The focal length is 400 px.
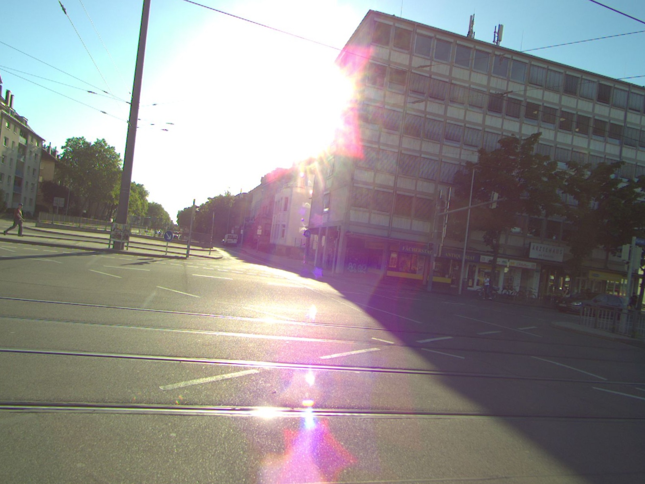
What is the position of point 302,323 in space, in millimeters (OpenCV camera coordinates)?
(-445, 1695, 8549)

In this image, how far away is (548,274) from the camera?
37.3 m

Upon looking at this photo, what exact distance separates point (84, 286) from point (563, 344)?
12273mm

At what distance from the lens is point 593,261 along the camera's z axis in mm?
37226

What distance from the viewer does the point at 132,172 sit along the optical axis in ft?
64.9

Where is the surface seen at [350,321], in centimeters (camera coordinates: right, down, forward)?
(65, 184, 955)

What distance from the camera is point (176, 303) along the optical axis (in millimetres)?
8690

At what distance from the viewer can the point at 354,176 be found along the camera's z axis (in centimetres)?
3088

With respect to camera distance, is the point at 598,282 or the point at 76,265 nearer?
the point at 76,265

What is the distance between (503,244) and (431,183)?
27.4 feet

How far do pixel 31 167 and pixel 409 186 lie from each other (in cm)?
7595

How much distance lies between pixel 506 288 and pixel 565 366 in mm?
23947

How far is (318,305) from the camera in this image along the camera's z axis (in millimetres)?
11550

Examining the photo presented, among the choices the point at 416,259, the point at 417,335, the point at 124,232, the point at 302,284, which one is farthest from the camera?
the point at 416,259

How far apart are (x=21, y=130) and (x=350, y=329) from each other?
84.0 metres

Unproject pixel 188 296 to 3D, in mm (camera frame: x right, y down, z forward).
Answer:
(-3391, 1325, 9874)

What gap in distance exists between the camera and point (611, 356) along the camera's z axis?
9.90 m

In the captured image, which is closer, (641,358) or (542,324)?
(641,358)

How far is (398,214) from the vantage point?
106ft

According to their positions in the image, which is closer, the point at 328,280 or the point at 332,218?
the point at 328,280

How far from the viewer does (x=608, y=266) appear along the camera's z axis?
123 ft

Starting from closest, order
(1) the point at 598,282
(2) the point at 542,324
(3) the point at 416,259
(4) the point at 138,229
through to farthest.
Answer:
(2) the point at 542,324, (3) the point at 416,259, (1) the point at 598,282, (4) the point at 138,229

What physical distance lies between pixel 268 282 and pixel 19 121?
70.6 meters
